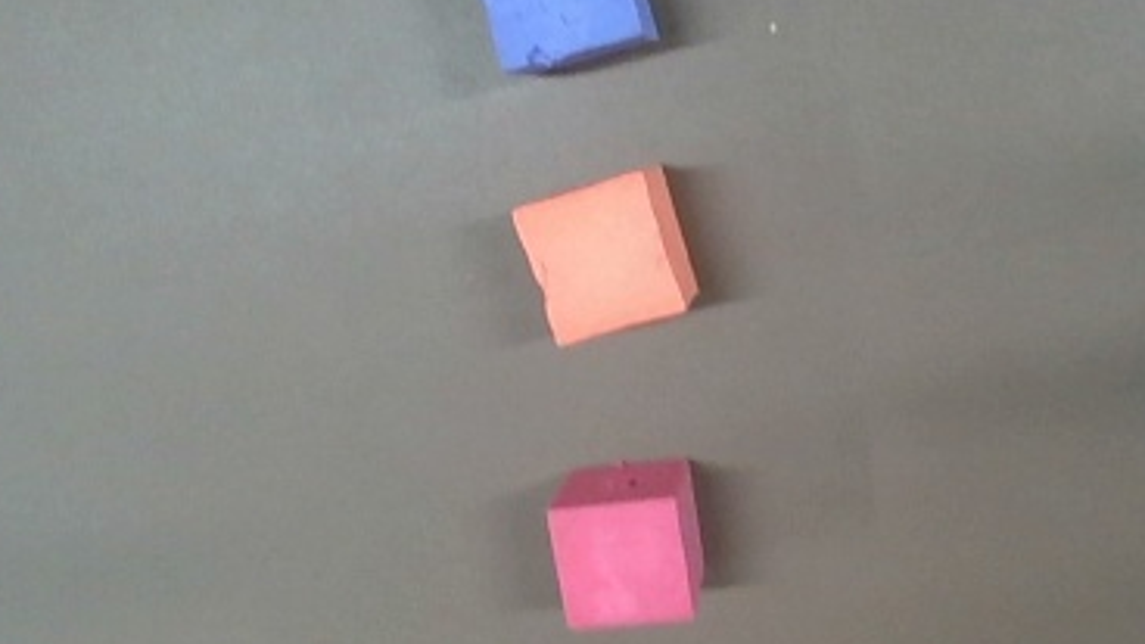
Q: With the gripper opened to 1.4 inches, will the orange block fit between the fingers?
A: No
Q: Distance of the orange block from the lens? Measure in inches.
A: 20.7 inches
